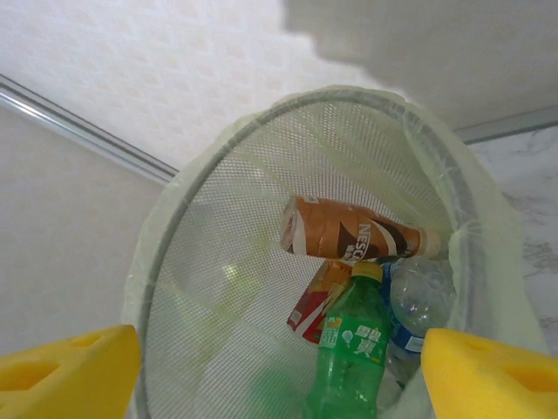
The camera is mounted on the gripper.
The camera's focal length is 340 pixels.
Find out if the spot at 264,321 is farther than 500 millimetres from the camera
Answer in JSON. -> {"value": false}
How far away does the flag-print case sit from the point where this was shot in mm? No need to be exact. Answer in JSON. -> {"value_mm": null}
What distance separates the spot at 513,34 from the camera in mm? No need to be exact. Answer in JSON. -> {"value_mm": 334}
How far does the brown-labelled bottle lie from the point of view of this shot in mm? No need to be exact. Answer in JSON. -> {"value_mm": 319}
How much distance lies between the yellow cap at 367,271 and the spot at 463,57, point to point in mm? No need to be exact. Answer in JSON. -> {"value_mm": 255}
